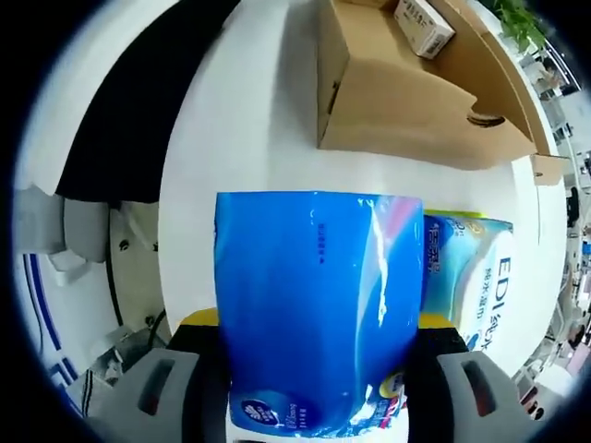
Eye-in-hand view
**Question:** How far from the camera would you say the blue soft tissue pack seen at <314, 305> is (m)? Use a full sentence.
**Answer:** In this image, the depth of the blue soft tissue pack seen at <314, 305> is roughly 0.060 metres.

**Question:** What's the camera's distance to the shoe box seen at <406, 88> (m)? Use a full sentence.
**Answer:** The shoe box seen at <406, 88> appears at a camera distance of 0.056 metres.

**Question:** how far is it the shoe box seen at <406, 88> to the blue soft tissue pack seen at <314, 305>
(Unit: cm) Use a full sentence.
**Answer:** The blue soft tissue pack seen at <314, 305> lies at a distance from the shoe box seen at <406, 88> of about 8.9 centimetres.

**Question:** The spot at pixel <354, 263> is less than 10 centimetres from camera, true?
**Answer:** Yes.

